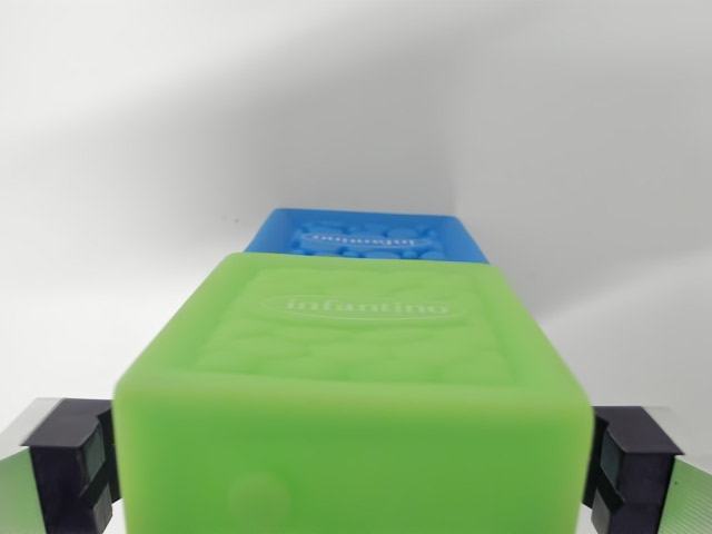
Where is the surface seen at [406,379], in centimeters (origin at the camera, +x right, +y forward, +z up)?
(0.5, 6.7, -1.3)

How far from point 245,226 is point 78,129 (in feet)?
0.169

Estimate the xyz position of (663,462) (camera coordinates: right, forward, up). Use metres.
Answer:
(0.047, 0.089, -0.030)

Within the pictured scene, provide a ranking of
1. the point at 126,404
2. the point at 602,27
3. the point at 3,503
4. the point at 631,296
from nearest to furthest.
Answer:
the point at 126,404, the point at 3,503, the point at 602,27, the point at 631,296

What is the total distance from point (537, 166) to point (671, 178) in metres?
0.037

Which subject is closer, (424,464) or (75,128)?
(424,464)

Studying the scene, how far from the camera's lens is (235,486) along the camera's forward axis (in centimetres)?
6.5

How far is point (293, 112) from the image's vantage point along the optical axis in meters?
0.154

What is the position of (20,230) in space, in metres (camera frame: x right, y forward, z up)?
(-0.100, 0.165, 0.011)

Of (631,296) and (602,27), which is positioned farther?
(631,296)

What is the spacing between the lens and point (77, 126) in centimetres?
15.6

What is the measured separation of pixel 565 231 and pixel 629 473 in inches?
3.39

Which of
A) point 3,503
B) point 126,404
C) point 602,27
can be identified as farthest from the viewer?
point 602,27

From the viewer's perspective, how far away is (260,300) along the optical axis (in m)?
0.085

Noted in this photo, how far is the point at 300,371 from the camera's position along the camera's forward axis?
0.220ft

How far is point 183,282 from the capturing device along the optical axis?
169 millimetres

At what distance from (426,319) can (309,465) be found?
2.8 cm

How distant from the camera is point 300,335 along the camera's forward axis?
75mm

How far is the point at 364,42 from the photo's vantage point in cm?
14.8

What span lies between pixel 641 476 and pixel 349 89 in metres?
0.113

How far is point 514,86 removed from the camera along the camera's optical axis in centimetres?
15.1

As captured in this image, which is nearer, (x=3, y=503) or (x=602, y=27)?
(x=3, y=503)

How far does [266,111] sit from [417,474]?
0.116 meters
